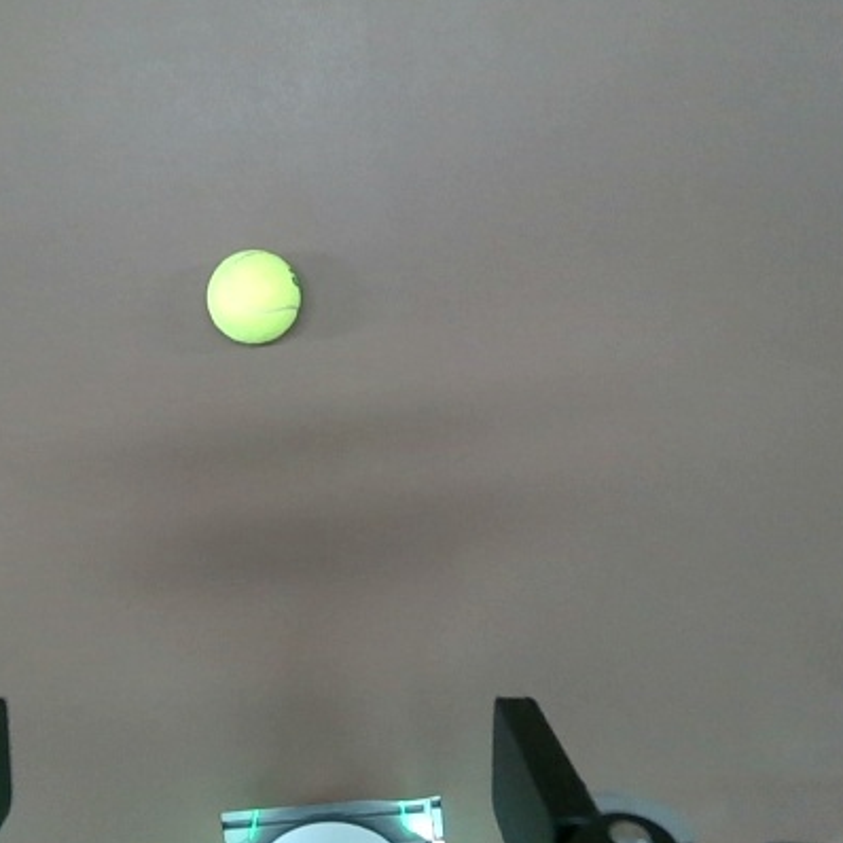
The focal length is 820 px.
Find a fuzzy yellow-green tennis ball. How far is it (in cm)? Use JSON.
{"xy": [253, 295], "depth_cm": 57.5}
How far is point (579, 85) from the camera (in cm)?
57.6
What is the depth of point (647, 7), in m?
0.56
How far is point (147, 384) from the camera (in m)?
0.63
